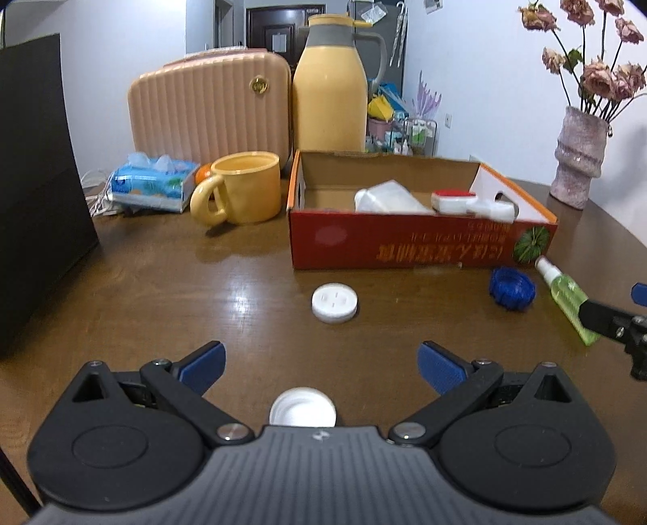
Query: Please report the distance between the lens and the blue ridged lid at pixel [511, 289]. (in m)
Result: Looks like 0.279 m.
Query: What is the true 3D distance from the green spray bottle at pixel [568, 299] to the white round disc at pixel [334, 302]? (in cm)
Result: I get 25.8 cm.
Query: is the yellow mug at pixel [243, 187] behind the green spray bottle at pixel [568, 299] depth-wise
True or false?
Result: true
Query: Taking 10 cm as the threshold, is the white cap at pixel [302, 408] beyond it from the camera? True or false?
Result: true
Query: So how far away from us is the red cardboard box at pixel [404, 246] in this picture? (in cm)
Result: Estimated at 29.9 cm.
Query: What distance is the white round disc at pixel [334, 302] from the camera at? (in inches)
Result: Close to 10.5 in.
